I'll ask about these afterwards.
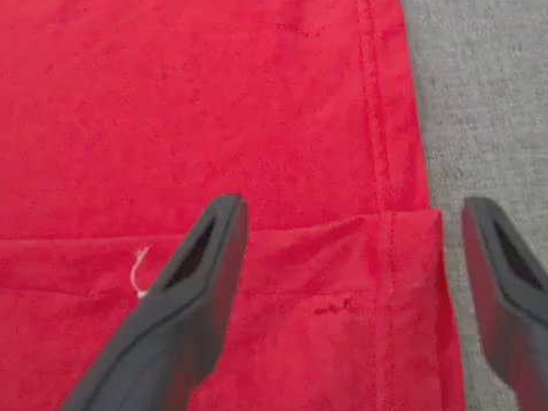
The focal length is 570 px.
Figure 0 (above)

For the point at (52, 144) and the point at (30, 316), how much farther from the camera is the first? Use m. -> My estimate is 0.027m.
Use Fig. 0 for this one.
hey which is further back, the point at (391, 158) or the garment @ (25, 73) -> The garment @ (25, 73), it's more distant.
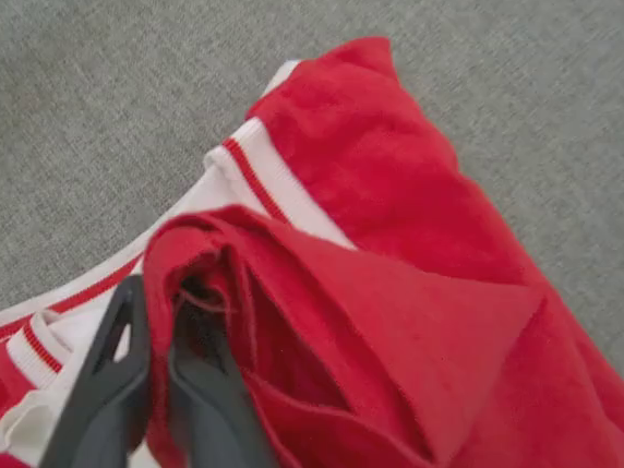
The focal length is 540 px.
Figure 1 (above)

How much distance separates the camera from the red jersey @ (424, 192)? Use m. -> It's about 0.167m away.
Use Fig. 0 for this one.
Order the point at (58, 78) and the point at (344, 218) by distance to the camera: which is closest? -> It's the point at (344, 218).
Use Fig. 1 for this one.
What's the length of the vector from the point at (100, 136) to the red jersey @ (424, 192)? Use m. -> About 0.096m.
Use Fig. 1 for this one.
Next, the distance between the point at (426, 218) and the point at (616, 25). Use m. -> I get 0.104m.
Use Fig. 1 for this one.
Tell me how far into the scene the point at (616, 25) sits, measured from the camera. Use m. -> I'd estimate 0.211m.
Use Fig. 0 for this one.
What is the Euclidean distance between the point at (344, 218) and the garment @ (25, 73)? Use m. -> They're about 0.141m apart.
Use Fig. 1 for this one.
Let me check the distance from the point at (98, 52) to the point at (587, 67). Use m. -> ~0.158m
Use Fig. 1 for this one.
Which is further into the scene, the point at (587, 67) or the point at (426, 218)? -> That would be the point at (587, 67).
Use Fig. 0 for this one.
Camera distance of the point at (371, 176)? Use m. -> 0.178m from the camera.
